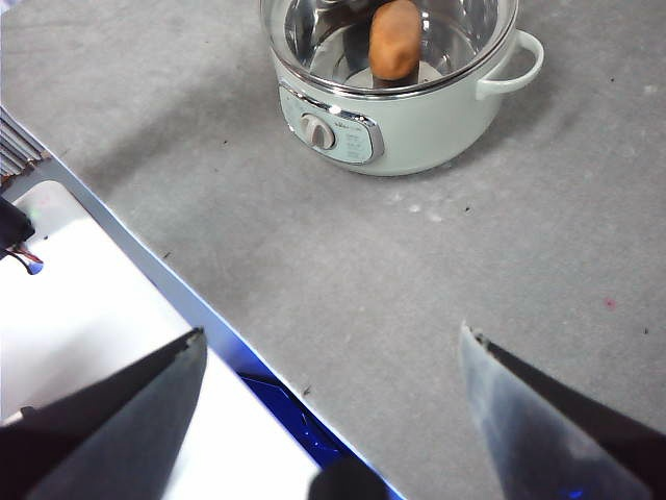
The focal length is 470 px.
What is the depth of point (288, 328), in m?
0.461
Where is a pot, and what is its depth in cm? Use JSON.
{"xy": [416, 125], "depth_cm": 42.6}
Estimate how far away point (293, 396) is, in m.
0.445
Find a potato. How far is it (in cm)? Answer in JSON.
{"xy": [395, 40], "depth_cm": 47.1}
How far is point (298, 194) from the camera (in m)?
0.528
